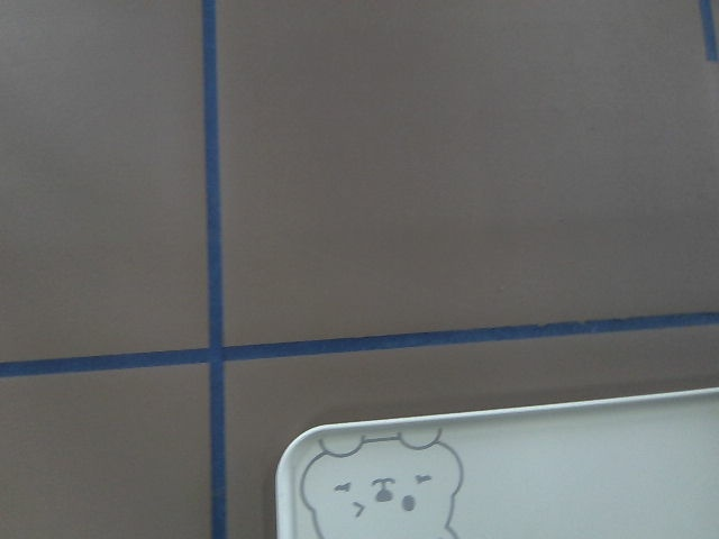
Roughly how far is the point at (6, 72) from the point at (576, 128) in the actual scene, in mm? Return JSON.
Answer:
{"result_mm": 424}
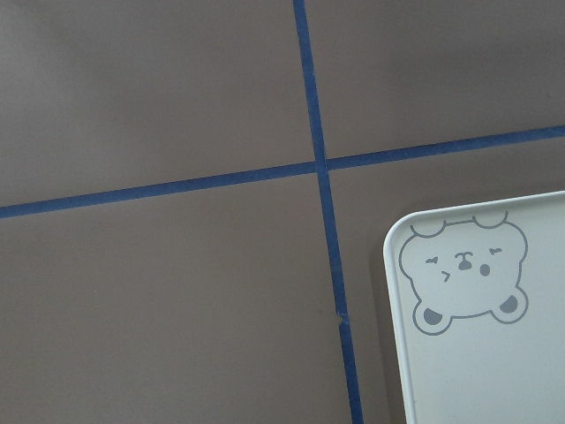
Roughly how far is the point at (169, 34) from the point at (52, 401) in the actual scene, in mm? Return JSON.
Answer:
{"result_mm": 342}
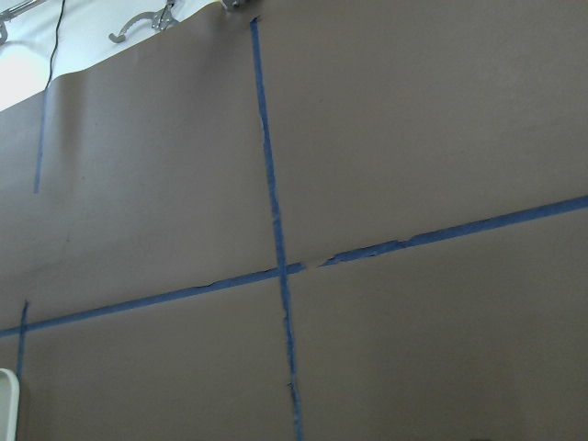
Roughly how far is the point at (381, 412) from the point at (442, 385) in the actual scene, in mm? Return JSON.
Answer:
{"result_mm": 59}
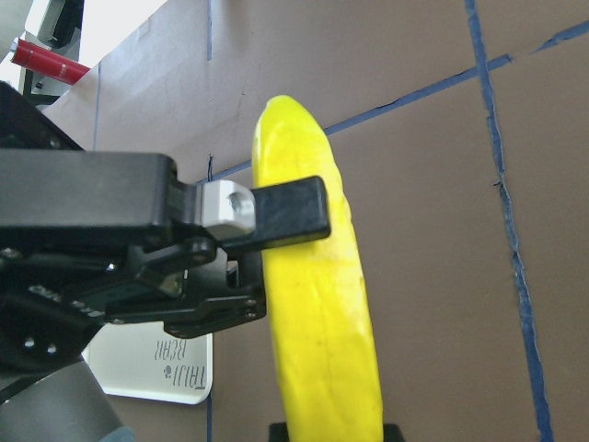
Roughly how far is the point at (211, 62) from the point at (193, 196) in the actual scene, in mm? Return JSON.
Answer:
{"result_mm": 598}
